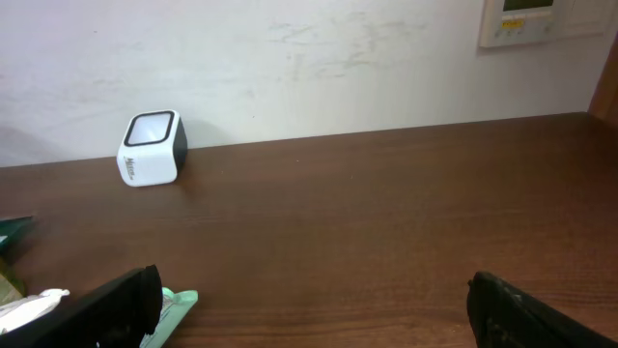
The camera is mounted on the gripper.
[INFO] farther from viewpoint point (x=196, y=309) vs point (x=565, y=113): point (x=565, y=113)
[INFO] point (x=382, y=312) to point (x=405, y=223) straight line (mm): 129
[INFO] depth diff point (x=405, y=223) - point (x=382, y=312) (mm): 101
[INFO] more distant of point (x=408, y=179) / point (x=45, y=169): point (x=45, y=169)
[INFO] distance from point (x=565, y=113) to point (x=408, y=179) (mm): 414
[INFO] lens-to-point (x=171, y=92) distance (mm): 582
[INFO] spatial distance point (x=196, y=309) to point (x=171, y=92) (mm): 426
